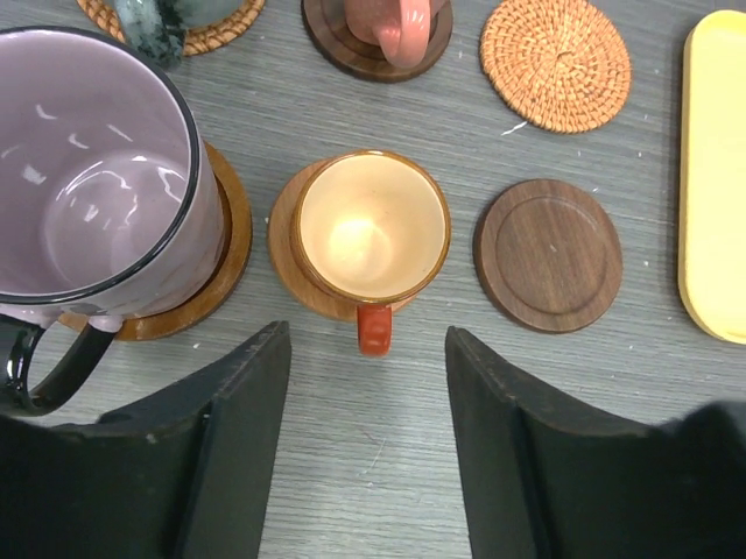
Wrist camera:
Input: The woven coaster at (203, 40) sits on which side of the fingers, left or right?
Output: left
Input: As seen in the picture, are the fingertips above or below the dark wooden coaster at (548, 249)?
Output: below
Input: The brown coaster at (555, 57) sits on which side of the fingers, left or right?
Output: right
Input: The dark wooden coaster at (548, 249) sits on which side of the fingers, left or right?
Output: right
